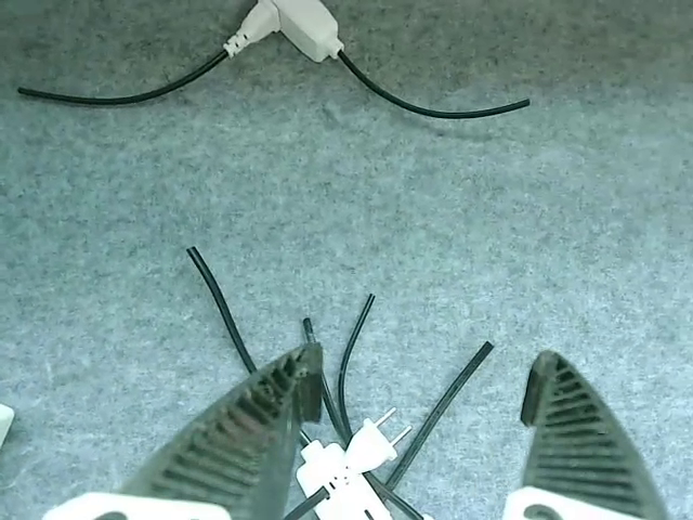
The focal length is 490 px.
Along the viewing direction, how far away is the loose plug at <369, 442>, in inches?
10.2
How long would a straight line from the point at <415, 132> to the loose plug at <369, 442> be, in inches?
7.5
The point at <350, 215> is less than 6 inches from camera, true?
no
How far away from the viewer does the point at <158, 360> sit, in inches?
10.9
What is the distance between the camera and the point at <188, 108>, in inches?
11.9
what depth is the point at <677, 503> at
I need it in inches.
11.5
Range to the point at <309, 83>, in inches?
12.3
